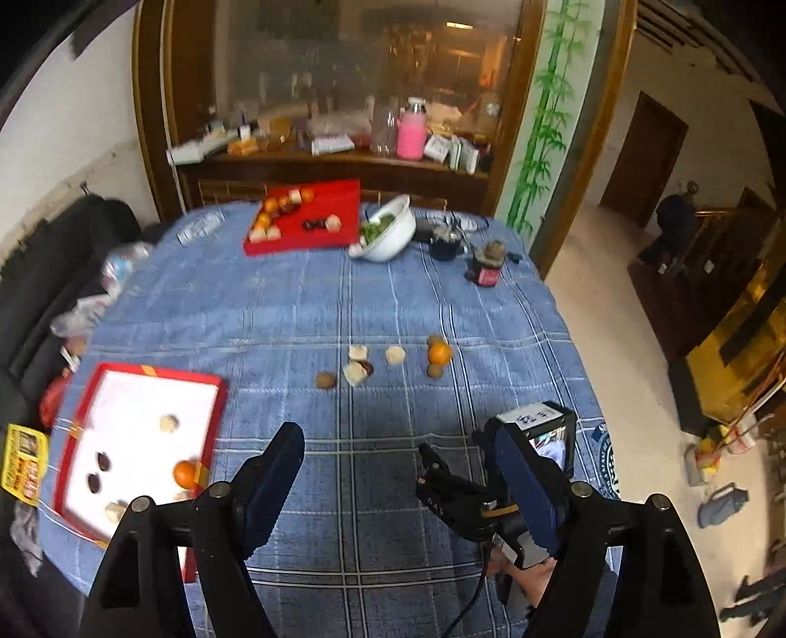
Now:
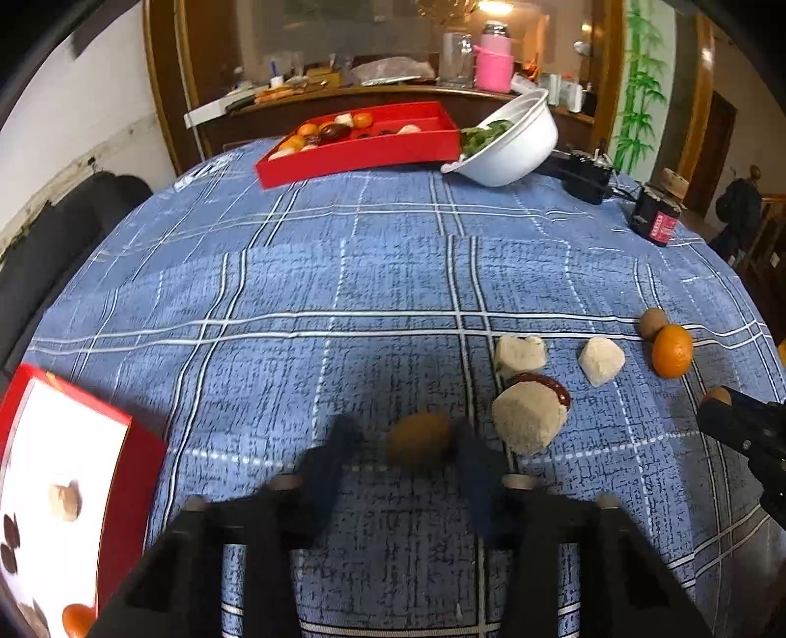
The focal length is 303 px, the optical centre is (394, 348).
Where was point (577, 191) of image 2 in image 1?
[436, 254]
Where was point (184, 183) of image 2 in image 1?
[186, 236]
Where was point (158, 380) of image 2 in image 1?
[217, 366]
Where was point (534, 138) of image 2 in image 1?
[398, 235]
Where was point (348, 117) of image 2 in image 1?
[297, 193]
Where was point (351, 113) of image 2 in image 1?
[300, 188]
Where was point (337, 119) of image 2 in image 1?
[290, 196]
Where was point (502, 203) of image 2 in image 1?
[379, 273]
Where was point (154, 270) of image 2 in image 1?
[192, 310]
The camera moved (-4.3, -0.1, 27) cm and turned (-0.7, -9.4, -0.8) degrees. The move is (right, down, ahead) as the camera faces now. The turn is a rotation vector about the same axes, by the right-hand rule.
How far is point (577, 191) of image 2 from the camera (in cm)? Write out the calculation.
Match in image 1: (436, 254)
Lens distortion: too large to triangulate
Depth by eye ≈ 27.6 cm
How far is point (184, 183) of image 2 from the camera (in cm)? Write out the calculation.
Match in image 1: (186, 236)
Lens distortion: too large to triangulate
Depth by eye ≈ 35.1 cm
